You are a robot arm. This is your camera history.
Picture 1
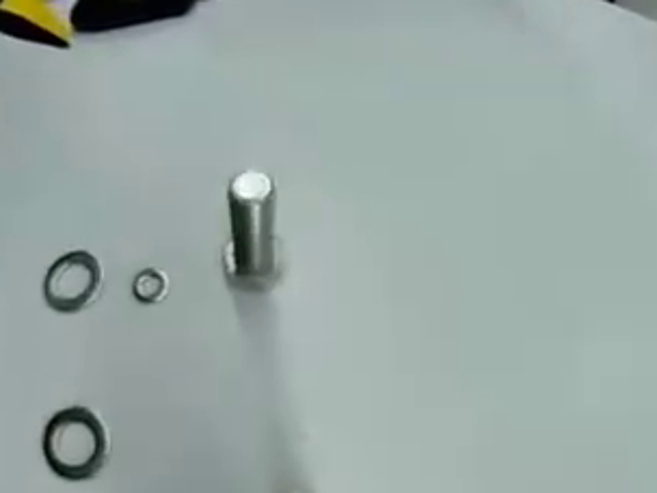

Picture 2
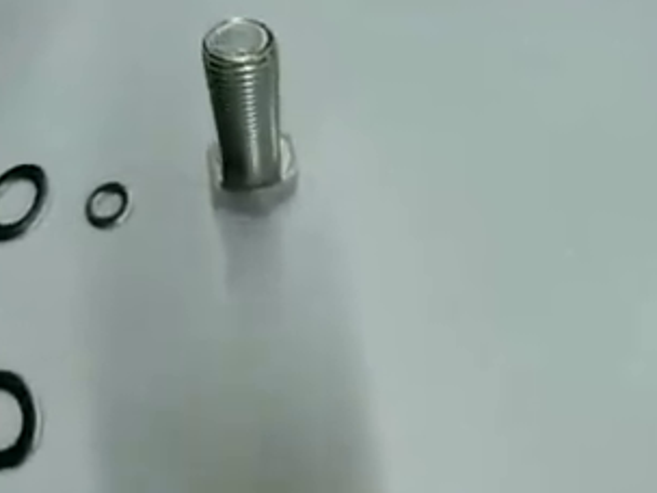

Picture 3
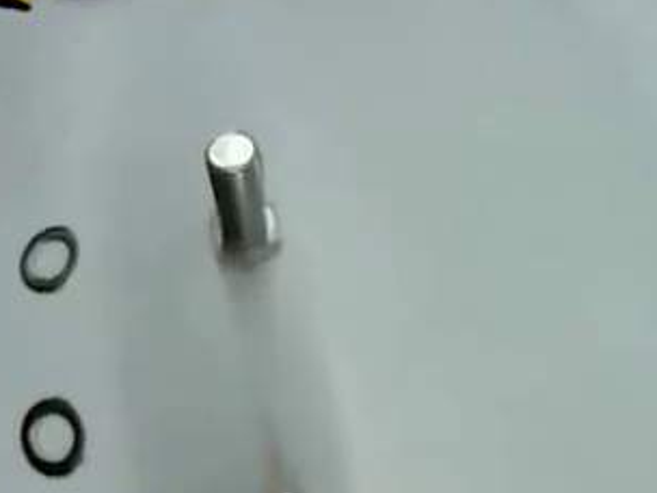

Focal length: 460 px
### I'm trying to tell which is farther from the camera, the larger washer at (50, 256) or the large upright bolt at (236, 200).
larger washer

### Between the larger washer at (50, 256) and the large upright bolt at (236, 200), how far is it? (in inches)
4.3

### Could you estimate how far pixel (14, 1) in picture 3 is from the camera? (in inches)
6.5

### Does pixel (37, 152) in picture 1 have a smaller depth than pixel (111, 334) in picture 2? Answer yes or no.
no

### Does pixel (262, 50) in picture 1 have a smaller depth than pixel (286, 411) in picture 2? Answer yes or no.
no

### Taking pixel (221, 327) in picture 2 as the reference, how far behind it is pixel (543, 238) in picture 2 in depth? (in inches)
1.1

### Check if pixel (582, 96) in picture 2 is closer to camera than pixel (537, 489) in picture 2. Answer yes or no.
no

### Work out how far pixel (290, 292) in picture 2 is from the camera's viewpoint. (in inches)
5.8

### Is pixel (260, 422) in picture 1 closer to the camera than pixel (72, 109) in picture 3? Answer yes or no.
yes

